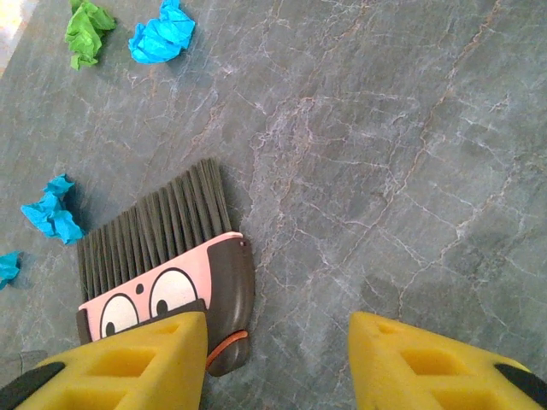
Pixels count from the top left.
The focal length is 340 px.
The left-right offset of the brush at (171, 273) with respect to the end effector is 6.3 cm left.
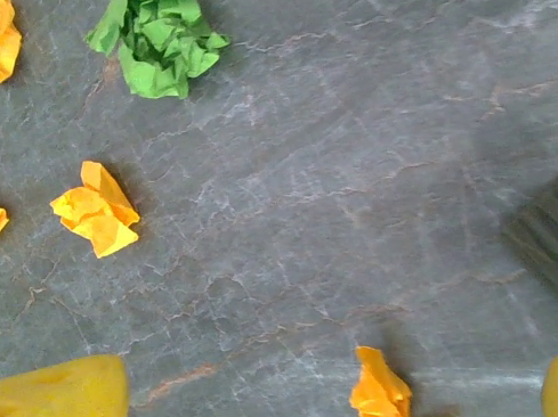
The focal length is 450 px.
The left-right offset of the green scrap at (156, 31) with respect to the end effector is 7.8 cm left.
